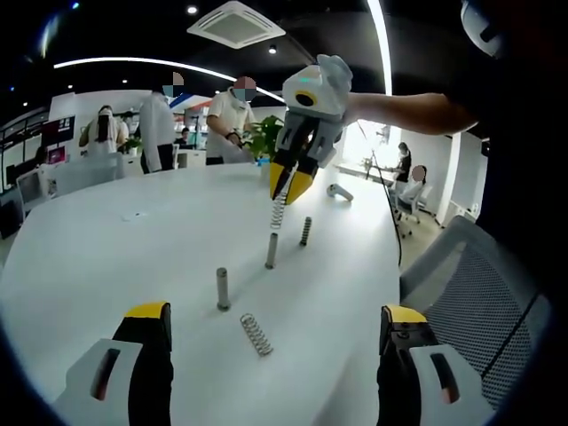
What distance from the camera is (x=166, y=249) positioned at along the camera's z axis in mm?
286

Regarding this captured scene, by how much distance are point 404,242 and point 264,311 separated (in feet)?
9.20

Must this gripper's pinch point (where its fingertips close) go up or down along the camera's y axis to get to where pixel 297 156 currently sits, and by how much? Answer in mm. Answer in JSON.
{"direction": "up", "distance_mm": 150}

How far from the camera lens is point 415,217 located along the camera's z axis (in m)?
3.57

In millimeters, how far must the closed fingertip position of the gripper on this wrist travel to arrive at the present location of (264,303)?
117

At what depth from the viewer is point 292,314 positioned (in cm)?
20.9

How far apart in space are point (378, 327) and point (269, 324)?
0.464 feet

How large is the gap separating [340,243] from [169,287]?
34.1cm

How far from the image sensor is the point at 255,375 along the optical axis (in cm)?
12.9

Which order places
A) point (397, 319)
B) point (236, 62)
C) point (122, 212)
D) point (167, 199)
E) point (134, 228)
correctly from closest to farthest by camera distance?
1. point (397, 319)
2. point (134, 228)
3. point (122, 212)
4. point (167, 199)
5. point (236, 62)

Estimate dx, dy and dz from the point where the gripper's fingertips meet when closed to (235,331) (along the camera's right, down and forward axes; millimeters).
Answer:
(-52, 60, 59)

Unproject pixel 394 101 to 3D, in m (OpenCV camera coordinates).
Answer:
(0.193, -0.203, 0.226)

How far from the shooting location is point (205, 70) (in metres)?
3.15

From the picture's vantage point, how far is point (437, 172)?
344.4cm

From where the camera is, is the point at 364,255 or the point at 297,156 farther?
the point at 364,255

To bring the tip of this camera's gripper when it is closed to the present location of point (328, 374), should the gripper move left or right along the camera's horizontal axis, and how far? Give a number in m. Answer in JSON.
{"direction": "right", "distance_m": 0.044}

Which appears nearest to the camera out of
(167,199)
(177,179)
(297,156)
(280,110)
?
(297,156)

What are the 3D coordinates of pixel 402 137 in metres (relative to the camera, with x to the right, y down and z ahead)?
(3.174, -2.193, 3.762)

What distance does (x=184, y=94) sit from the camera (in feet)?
12.23

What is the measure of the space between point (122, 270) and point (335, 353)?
316mm

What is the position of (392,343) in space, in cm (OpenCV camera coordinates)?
(5.1, 5.6, 6.1)

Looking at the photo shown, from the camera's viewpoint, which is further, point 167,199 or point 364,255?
point 167,199

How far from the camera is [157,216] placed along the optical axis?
15.73 inches

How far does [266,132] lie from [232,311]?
29.77 inches

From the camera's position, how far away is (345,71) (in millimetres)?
150

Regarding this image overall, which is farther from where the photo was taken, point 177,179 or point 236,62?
point 236,62

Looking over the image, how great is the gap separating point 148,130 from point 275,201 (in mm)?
1330
